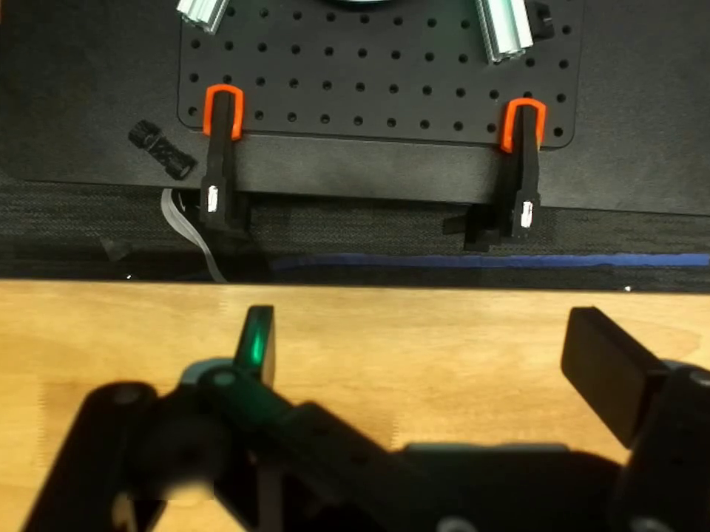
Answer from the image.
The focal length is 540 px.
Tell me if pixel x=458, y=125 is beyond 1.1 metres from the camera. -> no
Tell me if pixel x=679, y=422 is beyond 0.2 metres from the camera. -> no
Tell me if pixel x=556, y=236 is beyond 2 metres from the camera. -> no
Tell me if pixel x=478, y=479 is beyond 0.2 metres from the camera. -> no
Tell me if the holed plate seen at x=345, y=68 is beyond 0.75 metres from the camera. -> no
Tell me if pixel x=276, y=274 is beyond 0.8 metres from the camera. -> yes
